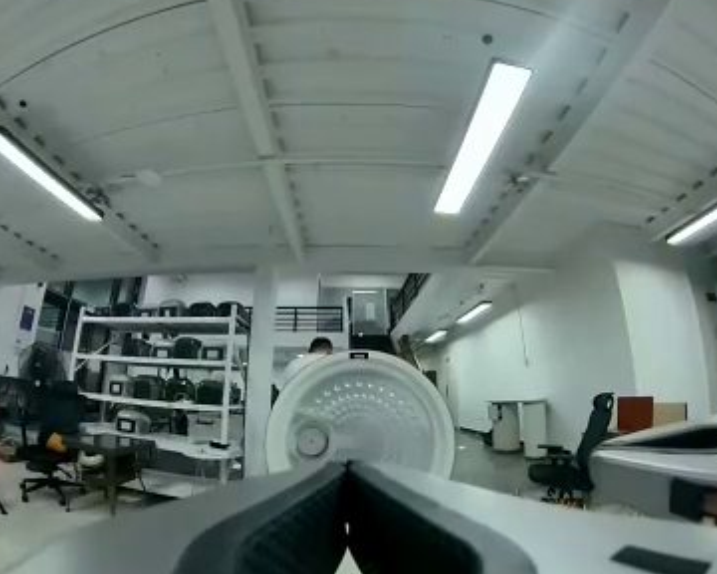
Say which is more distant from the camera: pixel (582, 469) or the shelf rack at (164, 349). shelf rack at (164, 349)
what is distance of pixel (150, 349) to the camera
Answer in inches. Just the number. 109.2
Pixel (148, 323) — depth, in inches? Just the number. 107.9
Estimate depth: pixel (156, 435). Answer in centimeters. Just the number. 243.1
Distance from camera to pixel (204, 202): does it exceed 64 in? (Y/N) Y
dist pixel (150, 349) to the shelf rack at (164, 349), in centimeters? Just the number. 19.1
